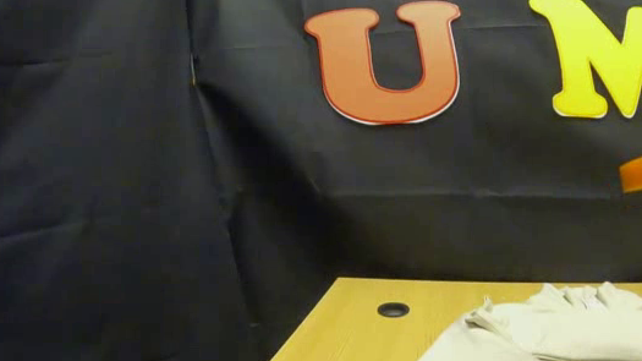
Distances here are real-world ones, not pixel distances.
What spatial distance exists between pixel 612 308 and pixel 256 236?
28.66 inches

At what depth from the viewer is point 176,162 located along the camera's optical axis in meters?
0.771

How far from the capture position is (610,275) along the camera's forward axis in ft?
2.059

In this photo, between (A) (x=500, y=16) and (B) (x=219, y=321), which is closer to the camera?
(A) (x=500, y=16)

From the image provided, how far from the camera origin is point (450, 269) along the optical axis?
74.9 centimetres

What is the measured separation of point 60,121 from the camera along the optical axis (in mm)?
589

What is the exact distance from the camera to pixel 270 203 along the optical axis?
85.5 centimetres

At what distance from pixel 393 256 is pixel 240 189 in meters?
0.370

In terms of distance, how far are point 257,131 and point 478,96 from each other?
459 millimetres

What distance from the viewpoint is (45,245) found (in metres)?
0.551

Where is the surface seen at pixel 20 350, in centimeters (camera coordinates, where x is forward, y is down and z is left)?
(47.5, 30.6, 53.3)

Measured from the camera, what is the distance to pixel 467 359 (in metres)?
0.368

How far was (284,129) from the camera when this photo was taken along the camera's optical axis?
820 mm

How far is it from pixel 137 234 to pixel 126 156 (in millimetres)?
175

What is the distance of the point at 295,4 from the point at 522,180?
62.0 cm

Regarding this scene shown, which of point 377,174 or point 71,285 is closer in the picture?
point 71,285

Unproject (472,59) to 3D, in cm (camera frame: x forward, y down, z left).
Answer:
(69.1, -27.9, -29.0)

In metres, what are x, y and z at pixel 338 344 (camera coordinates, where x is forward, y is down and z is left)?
(0.492, 0.253, -0.026)

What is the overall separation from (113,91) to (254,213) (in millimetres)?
431

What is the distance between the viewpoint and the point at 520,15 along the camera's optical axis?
64.5 cm

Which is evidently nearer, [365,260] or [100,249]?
[100,249]
